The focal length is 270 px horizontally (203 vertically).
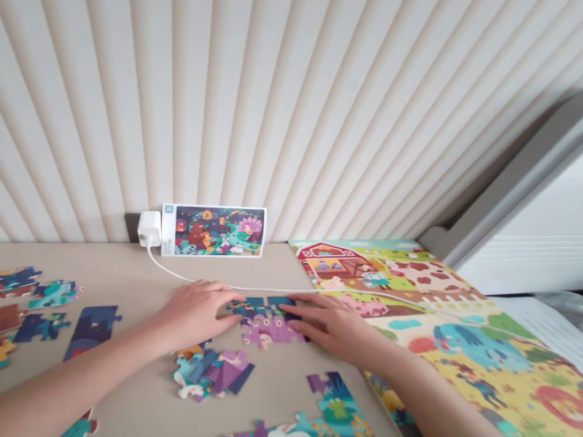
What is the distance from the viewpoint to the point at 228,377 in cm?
28.1

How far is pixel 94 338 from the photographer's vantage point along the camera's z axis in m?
0.271

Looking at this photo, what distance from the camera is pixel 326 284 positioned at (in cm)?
47.4

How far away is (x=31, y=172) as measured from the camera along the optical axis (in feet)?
1.011

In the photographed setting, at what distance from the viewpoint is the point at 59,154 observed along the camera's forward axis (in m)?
0.307

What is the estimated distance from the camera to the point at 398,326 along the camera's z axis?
0.431 metres

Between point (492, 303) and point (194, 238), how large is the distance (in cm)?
53.3

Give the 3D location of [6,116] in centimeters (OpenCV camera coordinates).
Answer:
(-32.3, -15.7, 25.8)

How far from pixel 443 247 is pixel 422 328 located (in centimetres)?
26.3

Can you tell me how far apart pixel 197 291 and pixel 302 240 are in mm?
296

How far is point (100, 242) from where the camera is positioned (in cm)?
42.8

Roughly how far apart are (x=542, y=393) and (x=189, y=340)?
443 mm

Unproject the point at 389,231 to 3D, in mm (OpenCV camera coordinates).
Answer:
(200, 39, 645)

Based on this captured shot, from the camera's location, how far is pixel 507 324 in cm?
50.2

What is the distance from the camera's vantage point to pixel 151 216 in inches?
15.52

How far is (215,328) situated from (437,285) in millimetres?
419

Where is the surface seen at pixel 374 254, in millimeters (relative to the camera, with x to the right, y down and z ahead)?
(159, 98, 597)
